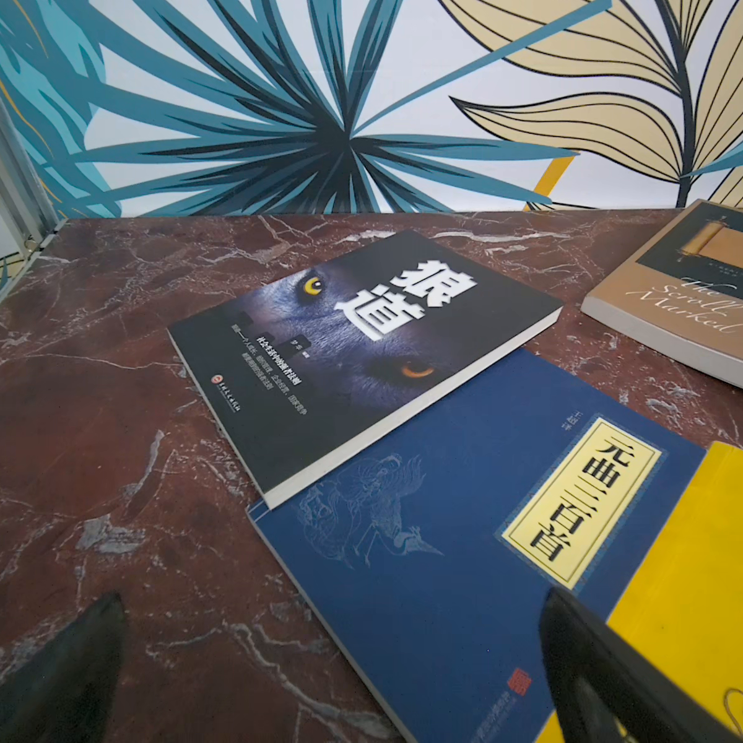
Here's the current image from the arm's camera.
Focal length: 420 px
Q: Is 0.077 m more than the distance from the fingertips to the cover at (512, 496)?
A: no
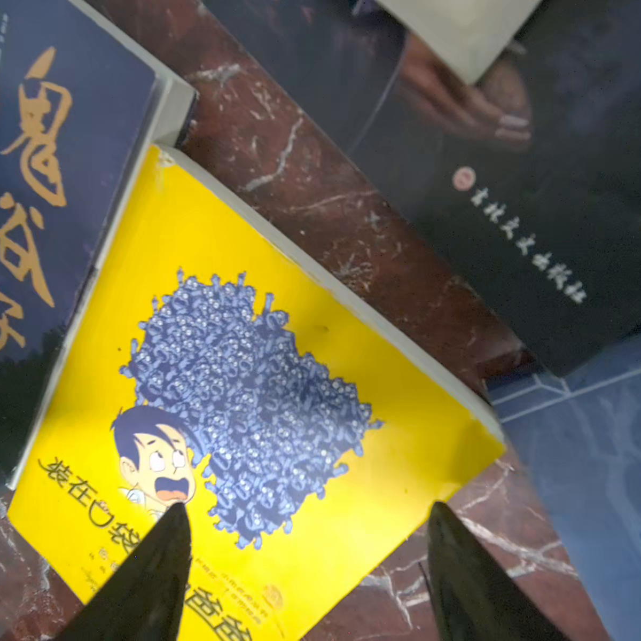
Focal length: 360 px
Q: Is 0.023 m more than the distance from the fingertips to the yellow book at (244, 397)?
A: no
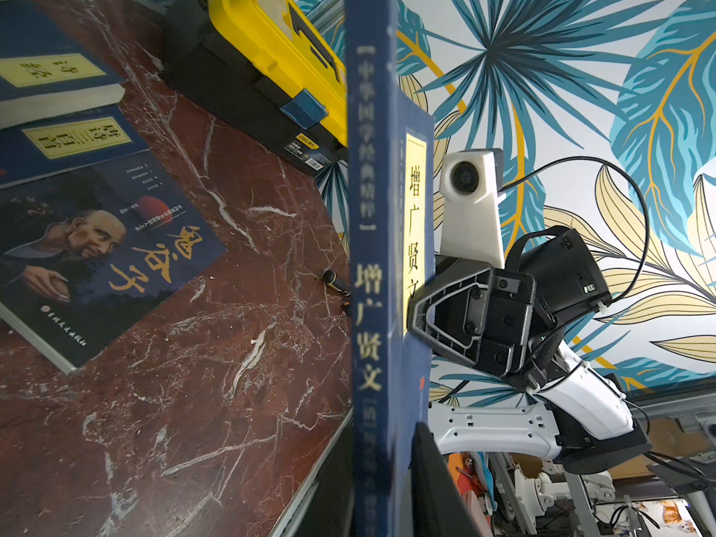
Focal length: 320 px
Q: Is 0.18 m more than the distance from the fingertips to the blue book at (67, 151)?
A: no
